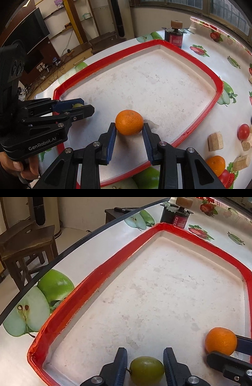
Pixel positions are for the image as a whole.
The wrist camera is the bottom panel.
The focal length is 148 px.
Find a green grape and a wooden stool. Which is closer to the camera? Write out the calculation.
Green grape: pixel (147, 371), depth ≈ 10.2 cm
Wooden stool: pixel (27, 245), depth ≈ 60.9 cm
Compare the depths: 10.2 < 60.9
Closer to the camera: green grape
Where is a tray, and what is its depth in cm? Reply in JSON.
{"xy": [56, 320], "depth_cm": 11.0}
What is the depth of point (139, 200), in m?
1.103
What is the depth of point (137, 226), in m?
0.256
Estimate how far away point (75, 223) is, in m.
1.507
